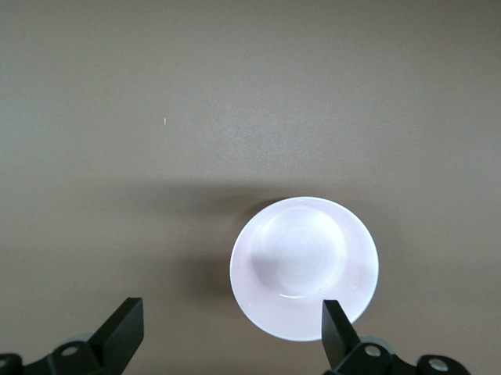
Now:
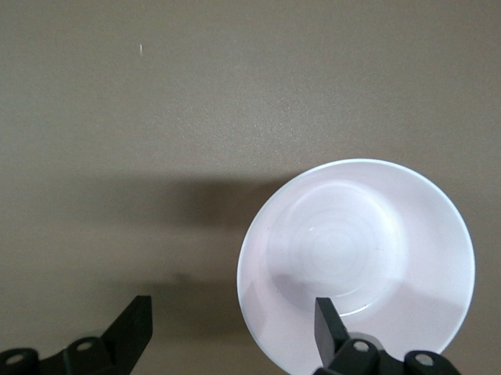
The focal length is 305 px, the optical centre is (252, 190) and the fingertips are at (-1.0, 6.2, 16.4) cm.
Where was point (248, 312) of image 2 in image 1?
[237, 291]
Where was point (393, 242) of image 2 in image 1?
[337, 246]
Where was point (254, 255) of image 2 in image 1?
[242, 255]
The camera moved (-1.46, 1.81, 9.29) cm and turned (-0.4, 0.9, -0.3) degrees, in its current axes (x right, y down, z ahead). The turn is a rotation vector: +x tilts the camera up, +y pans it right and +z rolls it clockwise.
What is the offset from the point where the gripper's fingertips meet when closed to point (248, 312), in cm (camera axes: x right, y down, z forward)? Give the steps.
In image 1: (237, 291)
Lens distortion: small
Corrected for the turn = (237, 291) rotated by (0.4, -0.9, 0.3) degrees = (232, 289)
Parallax in y = 289 - 312 = -23 px
Pixels from centre = 289 - 190 = 99 px
Depth = (focal length * move down - pixels from centre * move ahead) / parallax = (305 * 1.81 - 99 * 9.29) / (-23) = (552.05 - 919.71) / (-23) = -367.66 / (-23) = 16.0 cm
Right of the camera = (x - centre x) * depth / focal length = (248 - 252) * 16.0 / 305 = -0.2 cm
Down from the camera = (y - centre y) * depth / focal length = (312 - 190) * 16.0 / 305 = 6.4 cm
Offset = (right, down, depth) - fingertips = (-0.2, 6.4, 16.0) - (-1.0, 6.2, 16.4) = (0.8, 0.2, -0.4) cm
Between the fingers? yes
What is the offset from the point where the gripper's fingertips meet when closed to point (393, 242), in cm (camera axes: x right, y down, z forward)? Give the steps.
In image 1: (337, 246)
Lens distortion: small
Corrected for the turn = (337, 246) rotated by (0.4, -0.9, 0.3) degrees = (331, 244)
Parallax in x = 331 - 393 = -62 px
Pixels from centre = 331 - 252 = 79 px
Depth = (focal length * move right - pixels from centre * move ahead) / parallax = (305 * (-1.46) - 79 * 9.29) / (-62) = (-445.3 - 733.91) / (-62) = -1179.21 / (-62) = 19.0 cm
Right of the camera = (x - centre x) * depth / focal length = (393 - 252) * 19.0 / 305 = 8.8 cm
Down from the camera = (y - centre y) * depth / focal length = (242 - 190) * 19.0 / 305 = 3.2 cm
Offset = (right, down, depth) - fingertips = (8.8, 3.2, 19.0) - (-1.0, 6.2, 16.4) = (9.8, -3.0, 2.6) cm
Between the fingers? no
